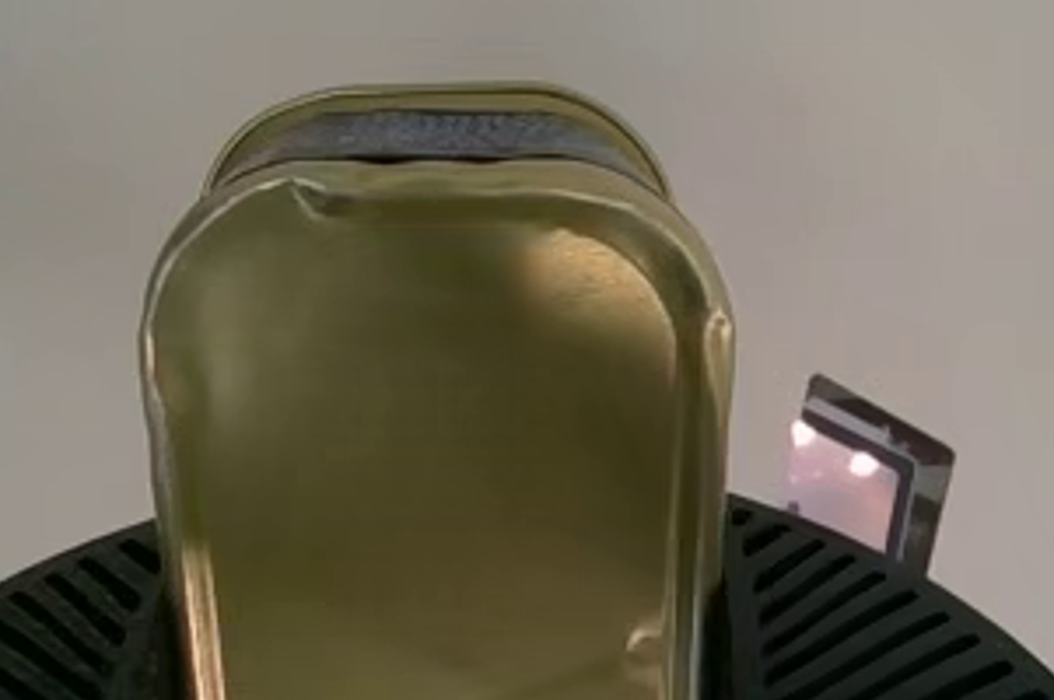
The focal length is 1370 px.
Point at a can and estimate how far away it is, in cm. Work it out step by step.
Location: (435, 337)
Endpoints: (169, 584), (712, 584)
Size in the image = 712 - 169 = 543 px
Real size ≈ 4.5 cm
Depth = focal length * real size / size in the image = 1370 * 4.5 / 543 = 11.4 cm
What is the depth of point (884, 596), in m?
0.113
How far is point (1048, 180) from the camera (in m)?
0.443
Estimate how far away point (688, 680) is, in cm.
11.9
